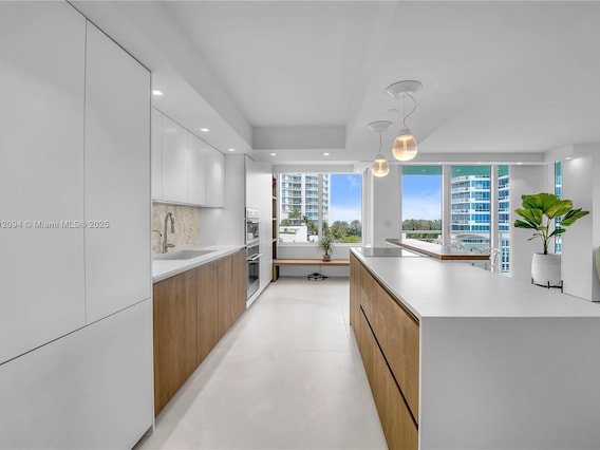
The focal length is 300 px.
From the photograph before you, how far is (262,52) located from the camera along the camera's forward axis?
243 centimetres

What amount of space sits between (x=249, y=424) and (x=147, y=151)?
5.85ft

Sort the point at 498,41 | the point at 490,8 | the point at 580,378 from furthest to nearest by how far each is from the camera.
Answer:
1. the point at 498,41
2. the point at 490,8
3. the point at 580,378

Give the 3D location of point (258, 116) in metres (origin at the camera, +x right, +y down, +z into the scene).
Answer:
(-0.54, -1.41, 3.98)

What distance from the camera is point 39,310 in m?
1.17

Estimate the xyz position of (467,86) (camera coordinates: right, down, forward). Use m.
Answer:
(1.35, -1.12, 2.39)

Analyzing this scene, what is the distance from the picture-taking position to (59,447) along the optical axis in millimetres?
1260

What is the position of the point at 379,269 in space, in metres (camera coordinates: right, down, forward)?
(0.55, 0.31, 2.07)

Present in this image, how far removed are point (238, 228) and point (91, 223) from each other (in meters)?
2.85

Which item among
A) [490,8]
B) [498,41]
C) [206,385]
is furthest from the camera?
[206,385]

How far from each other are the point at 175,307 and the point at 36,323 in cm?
106

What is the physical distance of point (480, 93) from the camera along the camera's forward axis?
8.39 feet

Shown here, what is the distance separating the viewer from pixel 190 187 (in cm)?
329

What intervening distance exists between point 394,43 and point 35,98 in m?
1.80

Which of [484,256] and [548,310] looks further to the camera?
[484,256]

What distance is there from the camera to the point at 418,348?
3.51 ft

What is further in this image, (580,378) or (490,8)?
(490,8)

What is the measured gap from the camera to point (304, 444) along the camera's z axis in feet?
5.61

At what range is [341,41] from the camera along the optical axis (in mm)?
2235

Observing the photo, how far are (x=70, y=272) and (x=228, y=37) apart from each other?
6.14 feet

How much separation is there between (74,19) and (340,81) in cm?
212

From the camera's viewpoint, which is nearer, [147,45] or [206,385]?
[147,45]

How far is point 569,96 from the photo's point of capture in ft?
9.52
